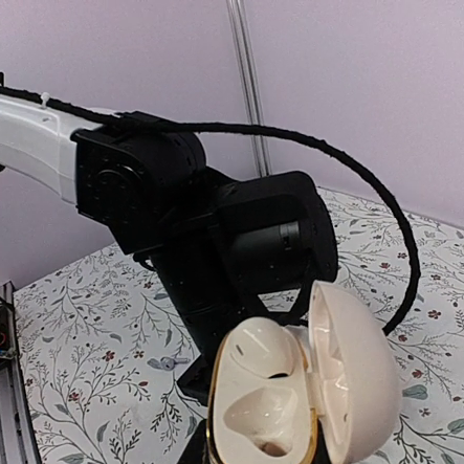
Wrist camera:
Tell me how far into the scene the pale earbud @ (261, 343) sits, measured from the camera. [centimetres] That's 8.3 cm.
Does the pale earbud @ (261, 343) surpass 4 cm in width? no
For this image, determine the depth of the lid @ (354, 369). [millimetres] Somewhere near 65 mm.
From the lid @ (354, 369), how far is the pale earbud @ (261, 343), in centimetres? That's roughly 2.5 cm.
